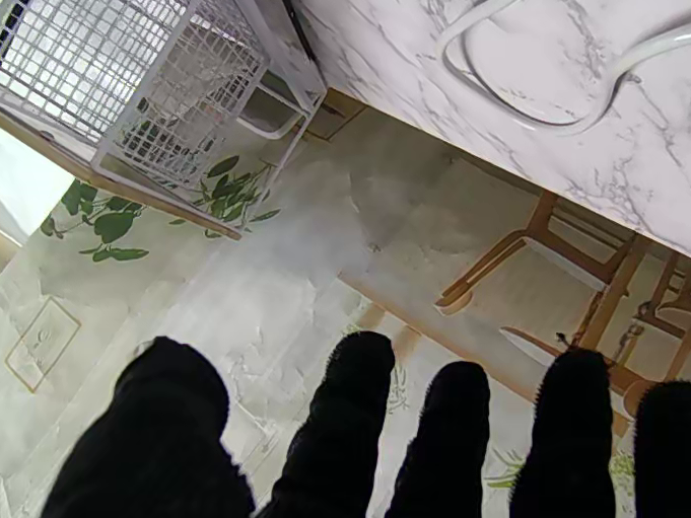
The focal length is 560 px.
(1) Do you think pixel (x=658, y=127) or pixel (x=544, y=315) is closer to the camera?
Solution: Pixel (x=658, y=127)
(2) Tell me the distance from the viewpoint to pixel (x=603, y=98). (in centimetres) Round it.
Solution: About 28 cm
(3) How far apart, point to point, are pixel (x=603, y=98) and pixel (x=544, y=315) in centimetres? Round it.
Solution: About 42 cm
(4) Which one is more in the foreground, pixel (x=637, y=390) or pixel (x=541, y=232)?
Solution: Pixel (x=637, y=390)
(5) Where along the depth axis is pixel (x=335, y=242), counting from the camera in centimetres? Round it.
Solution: About 79 cm
